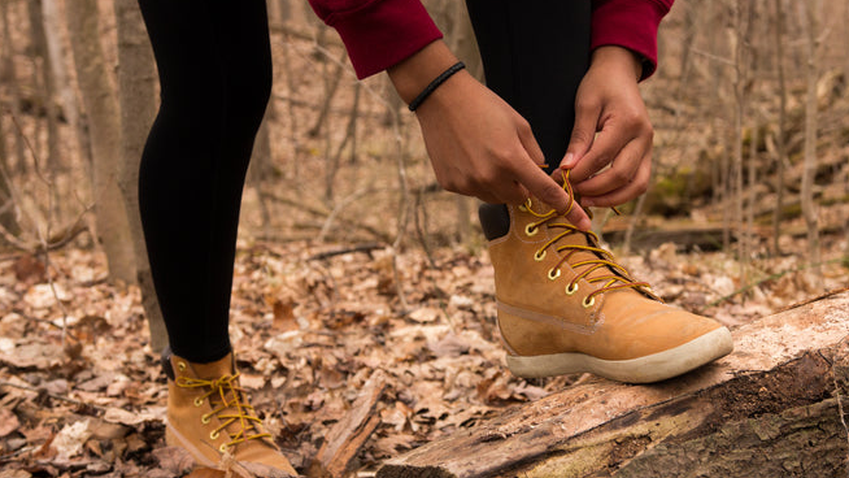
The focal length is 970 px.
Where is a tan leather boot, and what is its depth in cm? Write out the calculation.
Pixel: (587, 307)
Edge pixels: (480, 216), (696, 366)
Size in pixels = √((696 - 480)² + (366 - 216)²) = 263 px
Real size ≈ 29.4 cm
Distance from the camera = focal length × real size / size in pixels = 970 × 29.4 / 263 = 108.4 cm
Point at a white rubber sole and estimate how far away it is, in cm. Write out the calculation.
Pixel: (628, 368)
Edge pixels: (512, 370), (730, 350)
Size in pixels = √((730 - 512)² + (370 - 350)²) = 219 px
Real size ≈ 22.2 cm
Distance from the camera = focal length × real size / size in pixels = 970 × 22.2 / 219 = 98.3 cm
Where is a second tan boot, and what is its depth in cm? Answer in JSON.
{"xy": [218, 418], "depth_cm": 128.0}
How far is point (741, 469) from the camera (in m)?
0.913
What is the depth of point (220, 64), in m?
1.116
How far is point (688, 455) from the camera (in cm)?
91.2
